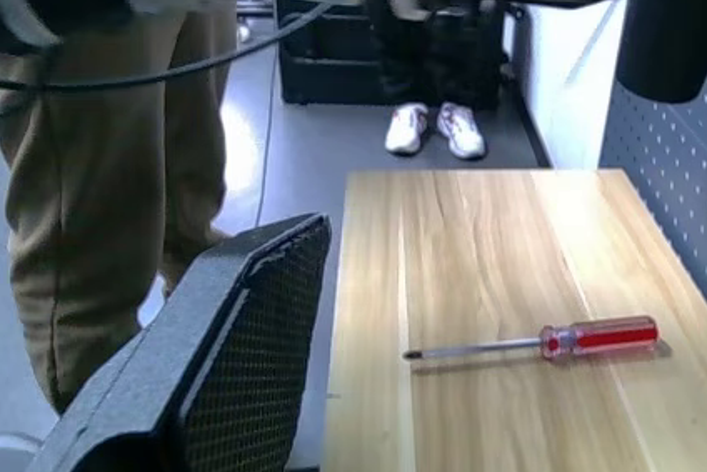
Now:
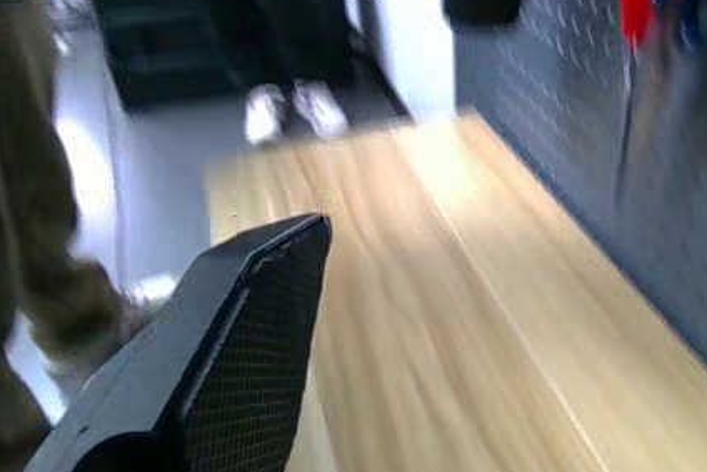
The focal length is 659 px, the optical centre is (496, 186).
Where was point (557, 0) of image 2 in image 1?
out of view
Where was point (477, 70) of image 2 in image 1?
[627, 122]
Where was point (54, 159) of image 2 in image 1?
[213, 143]
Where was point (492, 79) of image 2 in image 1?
[643, 135]
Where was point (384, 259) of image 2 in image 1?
[503, 310]
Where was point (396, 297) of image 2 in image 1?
[509, 355]
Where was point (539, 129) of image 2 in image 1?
[689, 201]
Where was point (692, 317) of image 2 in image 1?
out of view
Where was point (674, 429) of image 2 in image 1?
out of view
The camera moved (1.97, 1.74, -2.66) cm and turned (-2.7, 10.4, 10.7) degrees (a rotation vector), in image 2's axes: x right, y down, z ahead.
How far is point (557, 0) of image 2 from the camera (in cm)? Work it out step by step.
In image 1: out of view, so can't triangulate
Depth by eye ≈ 51.7 cm
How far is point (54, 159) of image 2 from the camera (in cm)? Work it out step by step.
In image 1: (213, 143)
Lens distortion: too large to triangulate
Depth by eye ≈ 93.0 cm
